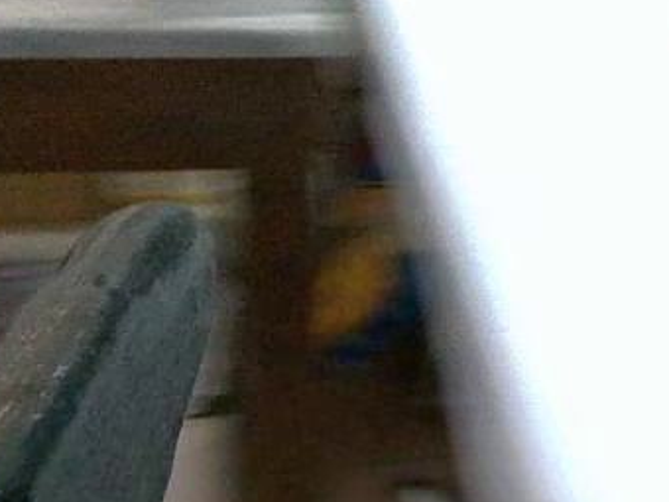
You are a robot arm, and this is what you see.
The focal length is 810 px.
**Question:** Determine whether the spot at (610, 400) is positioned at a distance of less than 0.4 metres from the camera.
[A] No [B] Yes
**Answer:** B

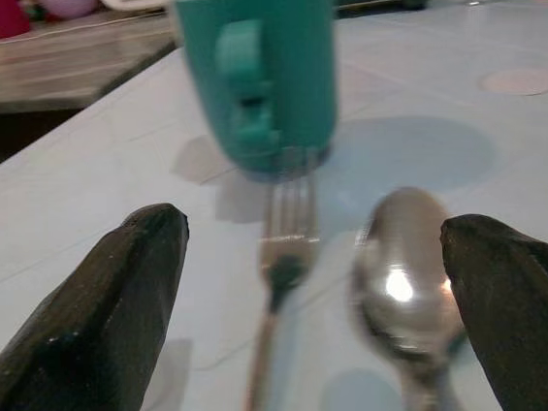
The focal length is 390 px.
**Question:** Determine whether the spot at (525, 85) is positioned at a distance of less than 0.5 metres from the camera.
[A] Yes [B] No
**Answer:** A

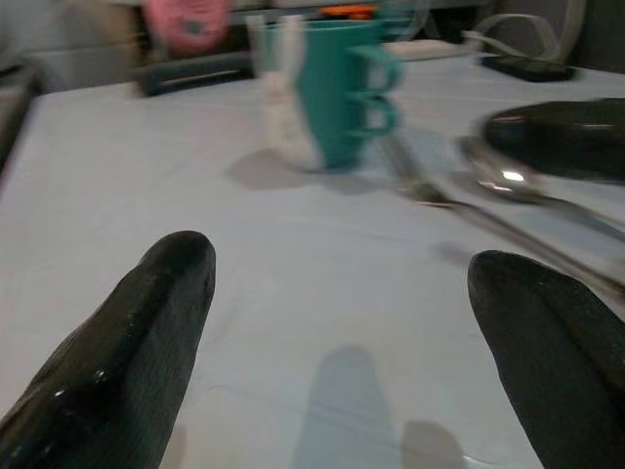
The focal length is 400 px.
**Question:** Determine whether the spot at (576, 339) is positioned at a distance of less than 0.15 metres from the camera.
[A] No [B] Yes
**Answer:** B

